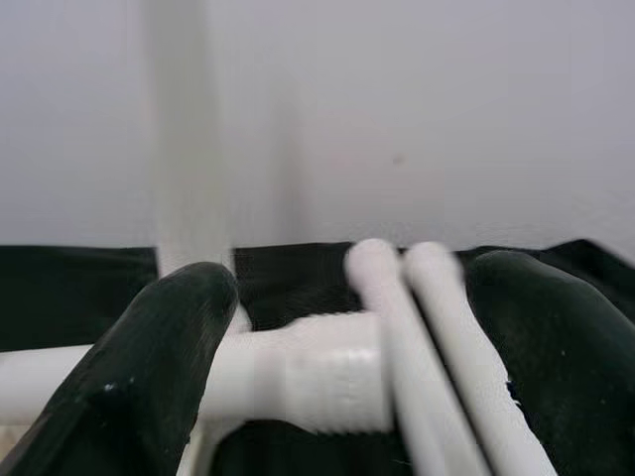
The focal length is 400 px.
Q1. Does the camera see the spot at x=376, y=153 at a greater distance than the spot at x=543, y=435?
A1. Yes

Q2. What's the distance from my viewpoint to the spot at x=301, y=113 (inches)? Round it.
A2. 16 in

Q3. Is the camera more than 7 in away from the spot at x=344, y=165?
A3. Yes

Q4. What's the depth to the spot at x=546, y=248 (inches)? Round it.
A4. 18 in

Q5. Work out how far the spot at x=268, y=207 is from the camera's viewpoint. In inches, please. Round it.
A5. 17 in

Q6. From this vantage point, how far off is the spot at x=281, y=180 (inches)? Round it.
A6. 17 in

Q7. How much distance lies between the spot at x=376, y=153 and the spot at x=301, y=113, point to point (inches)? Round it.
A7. 3 in

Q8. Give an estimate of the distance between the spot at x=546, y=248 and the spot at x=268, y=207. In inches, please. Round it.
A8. 12 in

